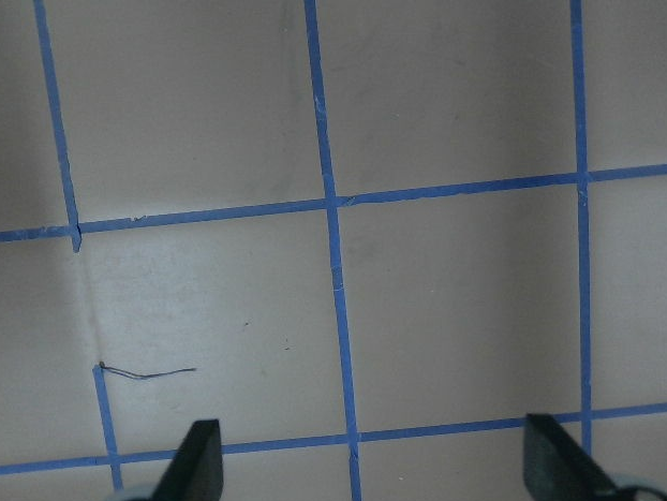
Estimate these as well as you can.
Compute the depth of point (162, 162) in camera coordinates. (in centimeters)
~46.6 cm.
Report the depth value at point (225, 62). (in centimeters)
~45.3 cm.
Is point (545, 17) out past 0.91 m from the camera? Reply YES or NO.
NO.
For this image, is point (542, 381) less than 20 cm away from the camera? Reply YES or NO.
NO.
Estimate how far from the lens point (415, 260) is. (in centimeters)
~48.2 cm.
